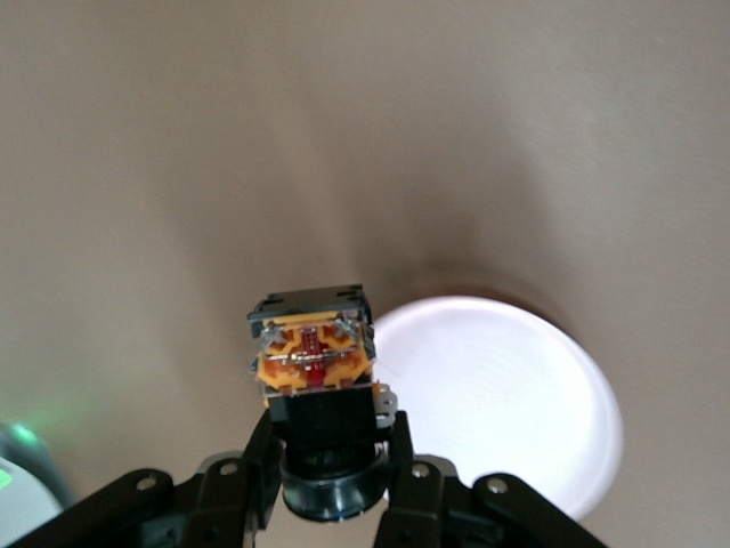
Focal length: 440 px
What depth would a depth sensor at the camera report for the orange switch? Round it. 13 centimeters.
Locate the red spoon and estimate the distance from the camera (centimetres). I can't see the red spoon here.
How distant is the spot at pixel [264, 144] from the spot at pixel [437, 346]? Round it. 18 centimeters.
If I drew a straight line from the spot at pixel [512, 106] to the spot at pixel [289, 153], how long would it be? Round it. 15 centimeters.
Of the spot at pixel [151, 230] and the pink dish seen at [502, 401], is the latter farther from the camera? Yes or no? No.
